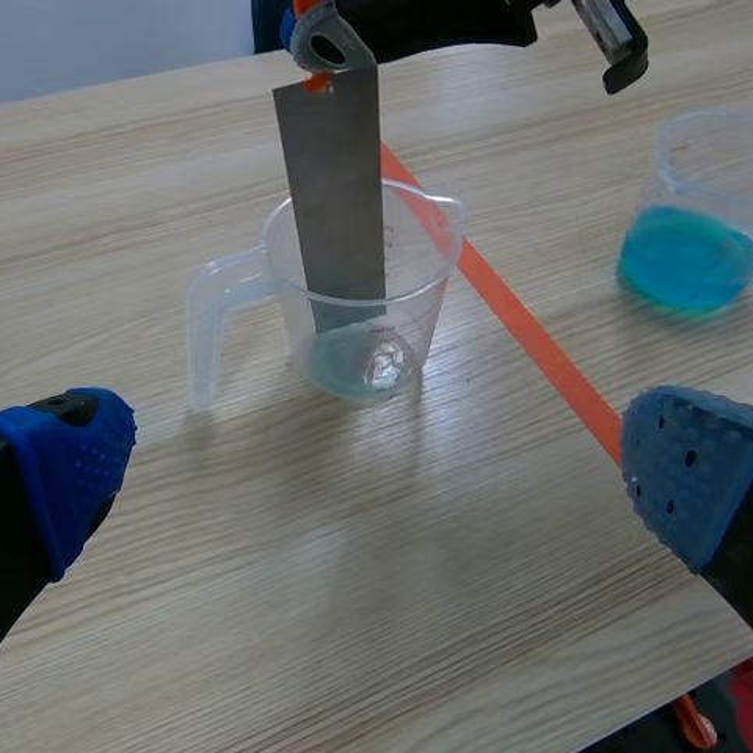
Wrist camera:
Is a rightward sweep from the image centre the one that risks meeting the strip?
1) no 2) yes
2)
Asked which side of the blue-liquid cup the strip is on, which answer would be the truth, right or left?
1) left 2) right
1)
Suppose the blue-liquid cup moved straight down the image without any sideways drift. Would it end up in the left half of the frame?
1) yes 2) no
2)
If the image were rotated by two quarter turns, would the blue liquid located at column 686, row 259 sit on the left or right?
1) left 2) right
1)
